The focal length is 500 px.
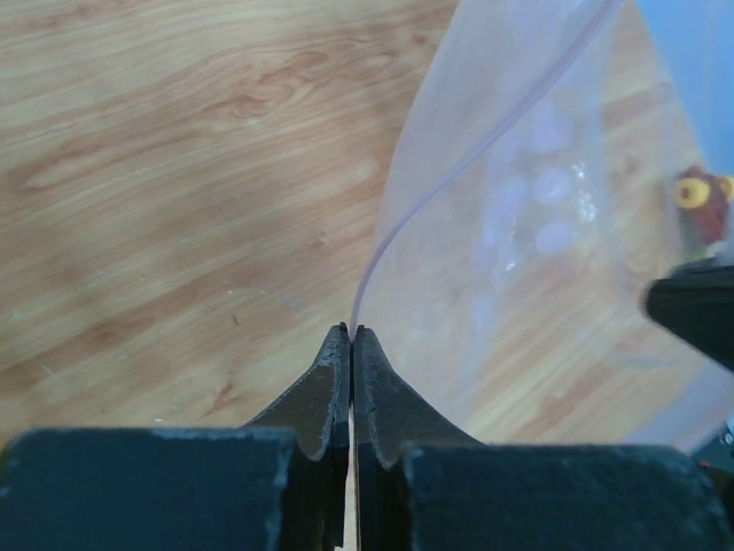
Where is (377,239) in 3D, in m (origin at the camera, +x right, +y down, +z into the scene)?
(0.007, -0.025, 0.348)

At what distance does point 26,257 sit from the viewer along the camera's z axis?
258 millimetres

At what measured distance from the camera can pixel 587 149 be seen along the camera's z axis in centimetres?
44.0

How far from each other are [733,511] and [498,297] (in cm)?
21.4

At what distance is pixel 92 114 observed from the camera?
0.28 m

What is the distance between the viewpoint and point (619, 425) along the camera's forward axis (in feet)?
1.35

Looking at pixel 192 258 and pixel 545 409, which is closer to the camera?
pixel 192 258

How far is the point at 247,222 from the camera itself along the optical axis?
12.15 inches

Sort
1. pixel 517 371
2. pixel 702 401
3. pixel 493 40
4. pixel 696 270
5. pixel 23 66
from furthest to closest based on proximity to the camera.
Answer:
pixel 702 401 → pixel 493 40 → pixel 517 371 → pixel 23 66 → pixel 696 270

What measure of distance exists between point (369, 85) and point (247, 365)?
0.698 feet

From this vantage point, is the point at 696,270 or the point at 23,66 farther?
the point at 23,66

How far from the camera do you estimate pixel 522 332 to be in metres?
0.38

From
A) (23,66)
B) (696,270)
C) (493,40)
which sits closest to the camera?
(696,270)

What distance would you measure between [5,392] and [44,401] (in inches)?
0.73

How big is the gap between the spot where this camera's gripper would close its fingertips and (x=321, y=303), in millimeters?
174

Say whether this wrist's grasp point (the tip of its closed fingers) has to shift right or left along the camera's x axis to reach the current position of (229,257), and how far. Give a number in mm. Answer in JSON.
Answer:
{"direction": "left", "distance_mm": 80}

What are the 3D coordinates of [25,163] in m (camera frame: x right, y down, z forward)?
(-0.185, -0.061, 0.263)

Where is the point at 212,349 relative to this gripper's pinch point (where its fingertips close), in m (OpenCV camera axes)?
(-0.087, 0.025, 0.142)

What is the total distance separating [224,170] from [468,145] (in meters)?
0.19

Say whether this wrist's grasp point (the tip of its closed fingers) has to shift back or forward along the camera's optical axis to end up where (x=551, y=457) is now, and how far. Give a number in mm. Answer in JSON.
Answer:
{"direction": "back", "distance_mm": 115}

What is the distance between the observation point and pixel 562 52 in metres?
0.45

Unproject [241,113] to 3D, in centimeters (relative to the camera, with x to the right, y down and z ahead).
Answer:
(-8.1, -10.4, 31.5)

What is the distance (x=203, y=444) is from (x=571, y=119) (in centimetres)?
47.0

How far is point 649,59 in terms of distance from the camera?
487 mm

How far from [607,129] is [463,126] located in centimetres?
15.5

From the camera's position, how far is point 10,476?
0.105 feet

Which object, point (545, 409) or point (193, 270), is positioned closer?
point (193, 270)
